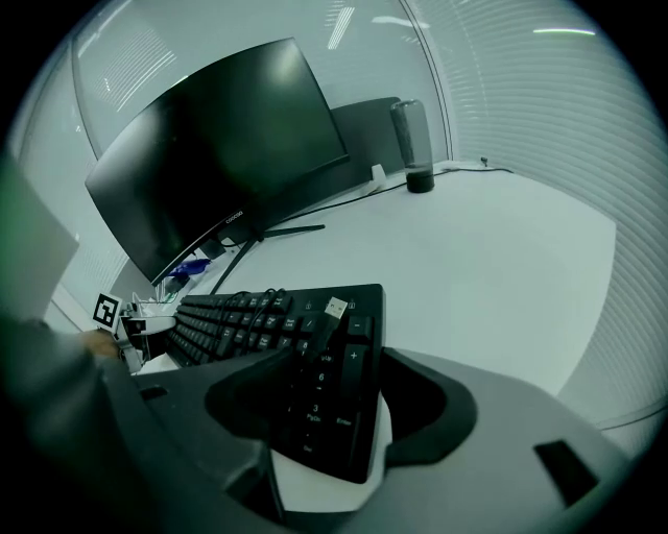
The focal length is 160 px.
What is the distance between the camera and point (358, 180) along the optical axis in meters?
0.470

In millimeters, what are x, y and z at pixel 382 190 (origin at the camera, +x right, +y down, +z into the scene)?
(127, -215, 395)

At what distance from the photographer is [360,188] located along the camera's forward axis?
470 millimetres

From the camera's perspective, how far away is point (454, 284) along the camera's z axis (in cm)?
15.4

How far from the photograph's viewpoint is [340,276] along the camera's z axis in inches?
8.85

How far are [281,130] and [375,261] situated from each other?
341 millimetres

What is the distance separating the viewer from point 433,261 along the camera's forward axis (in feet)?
0.610

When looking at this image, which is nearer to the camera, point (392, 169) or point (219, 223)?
point (219, 223)

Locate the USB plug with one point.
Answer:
[334, 309]

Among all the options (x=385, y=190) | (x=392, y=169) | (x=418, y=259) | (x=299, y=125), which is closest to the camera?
(x=418, y=259)

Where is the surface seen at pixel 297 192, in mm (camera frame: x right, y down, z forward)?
(-117, -235, 449)

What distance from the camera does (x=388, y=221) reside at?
0.936 ft

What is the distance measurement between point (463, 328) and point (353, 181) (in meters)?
0.488

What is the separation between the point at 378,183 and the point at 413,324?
43.4 centimetres

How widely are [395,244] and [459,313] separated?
0.444ft

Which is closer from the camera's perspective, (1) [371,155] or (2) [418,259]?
(2) [418,259]

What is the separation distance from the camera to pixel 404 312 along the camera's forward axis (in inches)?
6.15

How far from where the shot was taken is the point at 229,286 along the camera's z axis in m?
0.323
